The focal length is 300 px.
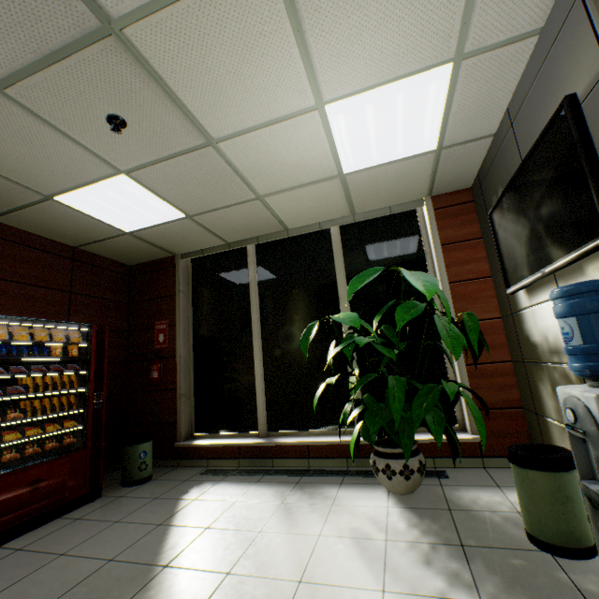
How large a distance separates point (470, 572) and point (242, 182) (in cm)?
365

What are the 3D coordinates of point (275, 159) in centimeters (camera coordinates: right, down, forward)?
(-24, -138, 296)

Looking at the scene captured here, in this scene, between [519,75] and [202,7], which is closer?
[202,7]

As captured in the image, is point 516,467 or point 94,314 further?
point 94,314

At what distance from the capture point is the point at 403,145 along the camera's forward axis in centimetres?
294

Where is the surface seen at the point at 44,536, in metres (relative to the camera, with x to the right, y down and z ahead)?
(-2.31, 2.15, 2.71)

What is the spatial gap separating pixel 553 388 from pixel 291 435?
300 centimetres

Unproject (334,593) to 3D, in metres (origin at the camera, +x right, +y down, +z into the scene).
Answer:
(0.20, 1.69, 1.72)

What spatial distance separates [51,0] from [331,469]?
180 inches

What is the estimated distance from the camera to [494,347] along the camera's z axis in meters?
3.47

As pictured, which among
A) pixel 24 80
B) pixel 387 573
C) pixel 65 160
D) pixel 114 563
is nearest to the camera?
pixel 387 573

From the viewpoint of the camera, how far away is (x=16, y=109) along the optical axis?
7.09ft

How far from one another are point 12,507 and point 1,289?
2.34 m

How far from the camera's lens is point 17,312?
3631mm

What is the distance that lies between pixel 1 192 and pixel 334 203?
3597 mm

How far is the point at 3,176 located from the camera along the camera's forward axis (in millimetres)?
2846

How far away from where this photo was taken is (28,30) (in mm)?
1696

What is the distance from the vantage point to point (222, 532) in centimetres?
250

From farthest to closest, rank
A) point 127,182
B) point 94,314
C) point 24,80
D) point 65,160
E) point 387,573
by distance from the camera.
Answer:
point 94,314 → point 127,182 → point 65,160 → point 24,80 → point 387,573

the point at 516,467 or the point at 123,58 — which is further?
the point at 516,467

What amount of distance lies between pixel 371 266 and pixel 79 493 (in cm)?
437

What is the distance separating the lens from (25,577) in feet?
7.03

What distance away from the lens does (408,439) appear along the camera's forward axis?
276 centimetres
